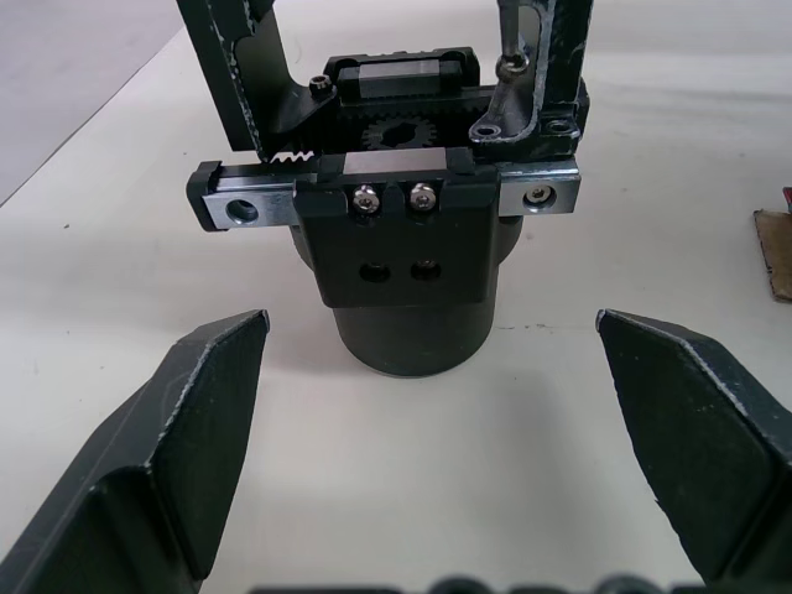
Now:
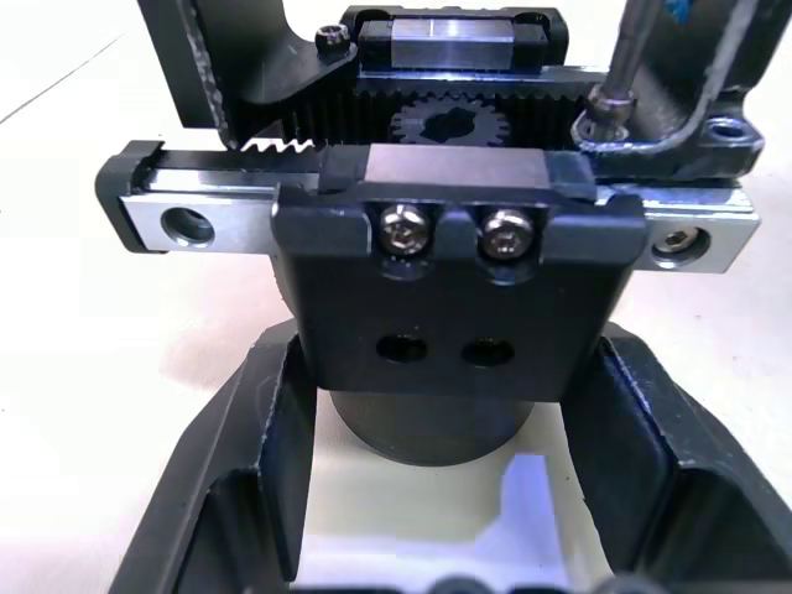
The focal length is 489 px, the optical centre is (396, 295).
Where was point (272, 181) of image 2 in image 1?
[291, 179]
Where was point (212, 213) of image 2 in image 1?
[256, 202]
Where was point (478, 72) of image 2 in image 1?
[418, 96]
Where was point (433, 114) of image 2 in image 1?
[389, 128]
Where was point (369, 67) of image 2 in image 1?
[346, 99]
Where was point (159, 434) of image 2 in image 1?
hidden
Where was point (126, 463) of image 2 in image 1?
hidden
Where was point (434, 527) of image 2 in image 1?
[423, 420]
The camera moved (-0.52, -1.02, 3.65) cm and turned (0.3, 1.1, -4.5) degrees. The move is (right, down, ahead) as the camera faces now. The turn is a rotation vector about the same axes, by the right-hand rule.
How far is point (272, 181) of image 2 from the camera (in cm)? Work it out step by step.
Same point in image 1: (291, 179)
Lens distortion: small
Corrected for the turn = (291, 179) rotated by (-0.3, -1.1, 4.5) degrees = (291, 173)
Shift in x = 291 − 272 = 19 px
Pixels from centre = 291 − 396 = -105 px
Depth = (focal length × move right − pixels from centre × move ahead) / shift = (489 × (-0.52) − (-105) × 3.65) / 19 = (-254.28 − (-383.25)) / 19 = 128.97 / 19 = 6.8 cm
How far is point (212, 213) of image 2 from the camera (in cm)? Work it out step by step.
Same point in image 1: (256, 202)
Lens distortion: small
Corrected for the turn = (256, 202) rotated by (-0.3, -1.1, 4.5) degrees = (254, 193)
Shift in x = 254 − 212 = 42 px
Pixels from centre = 254 − 396 = -142 px
Depth = (focal length × move right − pixels from centre × move ahead) / shift = (489 × (-0.52) − (-142) × 3.65) / 42 = (-254.28 − (-518.3)) / 42 = 264.02 / 42 = 6.3 cm
